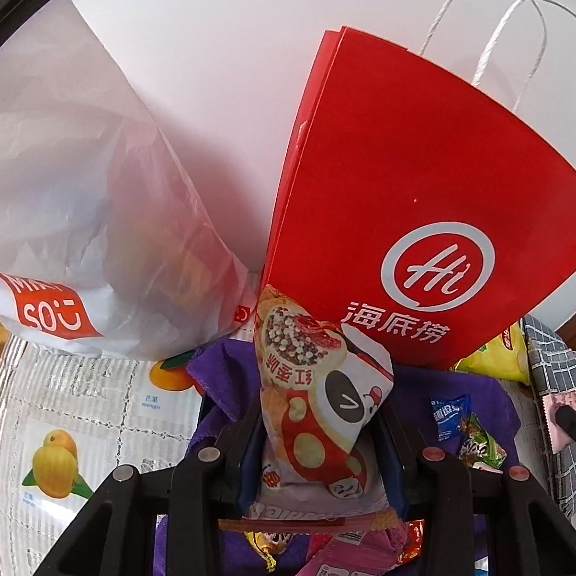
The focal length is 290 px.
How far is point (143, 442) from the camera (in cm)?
19.8
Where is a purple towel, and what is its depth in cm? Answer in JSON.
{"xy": [225, 370], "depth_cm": 22.6}
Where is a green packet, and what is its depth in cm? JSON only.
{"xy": [480, 452], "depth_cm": 23.8}
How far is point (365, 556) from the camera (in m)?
0.146
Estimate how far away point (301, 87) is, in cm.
18.0
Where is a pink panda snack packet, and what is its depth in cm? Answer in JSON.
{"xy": [326, 378], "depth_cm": 8.3}
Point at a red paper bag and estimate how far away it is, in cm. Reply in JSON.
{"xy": [427, 219], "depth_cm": 15.3}
